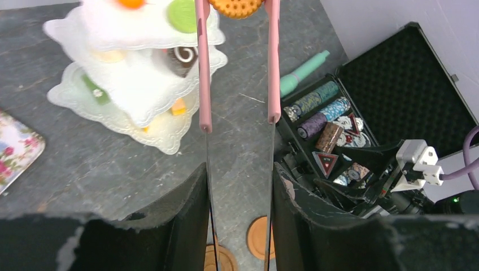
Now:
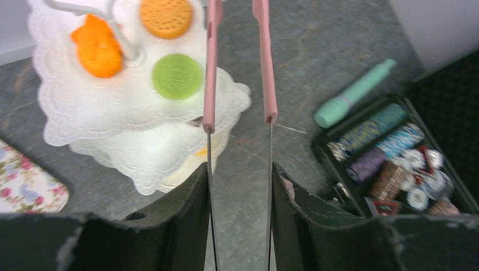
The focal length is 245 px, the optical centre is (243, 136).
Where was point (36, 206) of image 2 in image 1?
[5, 156]
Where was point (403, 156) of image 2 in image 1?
[337, 120]
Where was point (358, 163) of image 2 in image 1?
[306, 123]
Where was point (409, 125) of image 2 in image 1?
[341, 97]
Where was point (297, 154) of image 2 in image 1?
[258, 119]
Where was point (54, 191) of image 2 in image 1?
[26, 142]
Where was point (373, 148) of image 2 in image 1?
[317, 113]
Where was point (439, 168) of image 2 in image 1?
[362, 130]
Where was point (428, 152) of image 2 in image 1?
[355, 119]
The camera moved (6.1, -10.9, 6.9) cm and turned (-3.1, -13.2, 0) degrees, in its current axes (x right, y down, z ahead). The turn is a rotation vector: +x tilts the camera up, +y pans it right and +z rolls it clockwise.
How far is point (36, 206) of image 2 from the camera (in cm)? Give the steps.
Match in image 1: (5, 156)
Lens distortion: small
With the camera's turn undone = (5, 156) rotated by (3.1, 13.2, 0) degrees = (96, 140)
Shift in y = 140 - 206 = -66 px
Pixels from centre = 140 - 136 = 4 px
Depth = (focal length × move down - pixels from centre × move ahead) / shift = (245 × (-10.9) - 4 × 6.9) / (-66) = (-2670.5 - 27.6) / (-66) = -2698.1 / (-66) = 40.9 cm
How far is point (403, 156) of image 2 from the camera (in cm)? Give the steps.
Match in image 1: (337, 120)
Lens distortion: small
With the camera's turn undone = (337, 120) rotated by (3.1, 13.2, 0) degrees = (410, 104)
Shift in y = 104 - 156 = -52 px
Pixels from centre = 104 - 136 = -32 px
Depth = (focal length × move down - pixels from centre × move ahead) / shift = (245 × (-10.9) - (-32) × 6.9) / (-52) = (-2670.5 - (-220.8)) / (-52) = -2449.7 / (-52) = 47.1 cm
